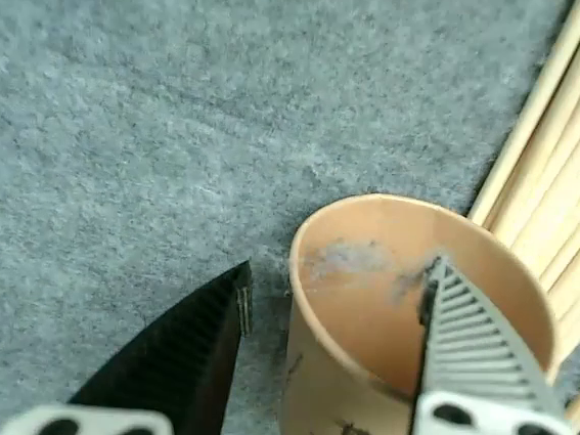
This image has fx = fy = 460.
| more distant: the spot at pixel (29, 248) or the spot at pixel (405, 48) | spot at pixel (29, 248) |
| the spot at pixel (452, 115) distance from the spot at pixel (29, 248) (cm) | 15.3 |
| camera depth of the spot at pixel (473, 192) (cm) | 15.6 |
